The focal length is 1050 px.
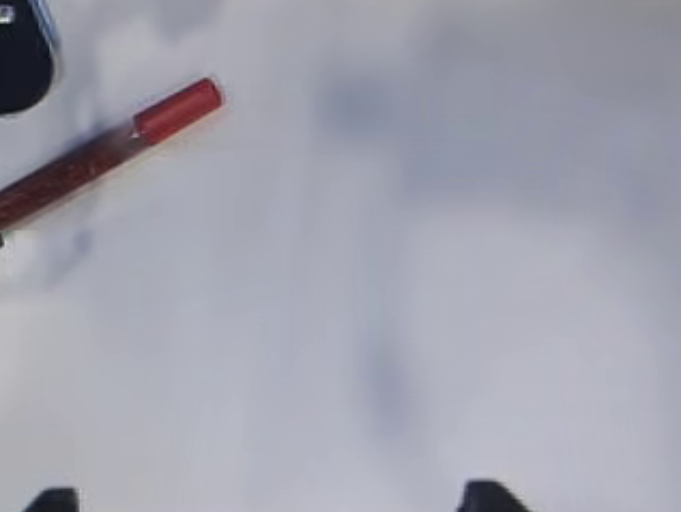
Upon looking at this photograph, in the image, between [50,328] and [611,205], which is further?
[50,328]

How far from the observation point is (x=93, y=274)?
16.25 inches

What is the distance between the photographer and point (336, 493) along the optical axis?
1.267 feet

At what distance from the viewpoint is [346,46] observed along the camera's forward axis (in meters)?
0.398

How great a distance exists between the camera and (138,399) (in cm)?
40.5

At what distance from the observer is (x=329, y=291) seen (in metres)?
0.392

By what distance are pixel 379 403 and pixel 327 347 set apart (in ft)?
0.092

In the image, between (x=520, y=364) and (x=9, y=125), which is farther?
(x=9, y=125)

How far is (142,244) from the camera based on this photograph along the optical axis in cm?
40.9

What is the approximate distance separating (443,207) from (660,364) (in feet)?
0.301

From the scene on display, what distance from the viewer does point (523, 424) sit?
1.228ft

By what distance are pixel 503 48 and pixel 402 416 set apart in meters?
0.137

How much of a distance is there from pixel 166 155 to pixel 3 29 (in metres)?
0.160

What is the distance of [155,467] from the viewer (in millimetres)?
401

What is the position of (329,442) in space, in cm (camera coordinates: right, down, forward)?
(-0.4, 6.9, 38.8)

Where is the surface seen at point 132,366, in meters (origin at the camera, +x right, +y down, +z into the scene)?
(-0.081, 0.043, 0.406)

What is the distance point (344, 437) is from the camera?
0.387 meters

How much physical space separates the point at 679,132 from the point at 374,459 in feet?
0.509

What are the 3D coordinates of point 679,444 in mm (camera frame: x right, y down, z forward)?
(114, 64, 363)

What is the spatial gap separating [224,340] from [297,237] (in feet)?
0.159
